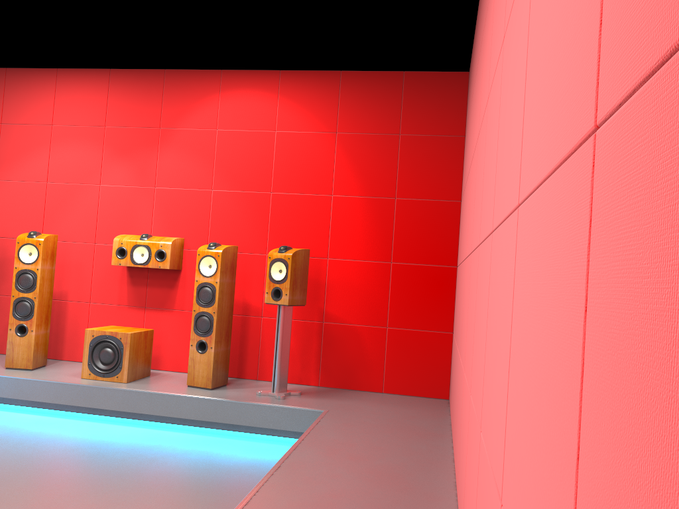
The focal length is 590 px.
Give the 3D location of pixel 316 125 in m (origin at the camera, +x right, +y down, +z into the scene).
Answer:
(-0.18, -1.03, 4.68)

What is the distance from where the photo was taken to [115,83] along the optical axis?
4998mm

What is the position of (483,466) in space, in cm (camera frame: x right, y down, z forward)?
(33, 48, 133)

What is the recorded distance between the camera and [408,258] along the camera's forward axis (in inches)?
177

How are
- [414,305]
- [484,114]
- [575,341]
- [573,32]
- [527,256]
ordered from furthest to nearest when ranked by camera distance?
[414,305] > [484,114] > [527,256] > [573,32] > [575,341]

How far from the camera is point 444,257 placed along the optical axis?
14.6 feet

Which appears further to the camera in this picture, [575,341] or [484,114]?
[484,114]

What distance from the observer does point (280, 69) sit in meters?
4.77

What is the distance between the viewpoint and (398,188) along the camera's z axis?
14.9 feet

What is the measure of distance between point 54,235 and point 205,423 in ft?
6.35

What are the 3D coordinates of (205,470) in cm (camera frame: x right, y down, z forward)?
(-74, 119, 323)

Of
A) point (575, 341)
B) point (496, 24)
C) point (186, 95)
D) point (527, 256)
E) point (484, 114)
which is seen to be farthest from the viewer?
point (186, 95)

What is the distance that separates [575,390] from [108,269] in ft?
16.1

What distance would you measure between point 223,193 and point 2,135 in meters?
2.11

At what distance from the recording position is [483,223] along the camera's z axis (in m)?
1.84

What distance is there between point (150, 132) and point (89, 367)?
1.97 meters

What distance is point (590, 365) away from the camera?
0.47 metres

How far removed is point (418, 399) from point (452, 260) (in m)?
1.07

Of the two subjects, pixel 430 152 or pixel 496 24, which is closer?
pixel 496 24

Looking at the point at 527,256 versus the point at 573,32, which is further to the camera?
the point at 527,256

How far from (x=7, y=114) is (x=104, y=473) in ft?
11.7

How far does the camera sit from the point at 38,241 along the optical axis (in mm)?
4447

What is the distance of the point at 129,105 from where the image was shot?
16.3 feet
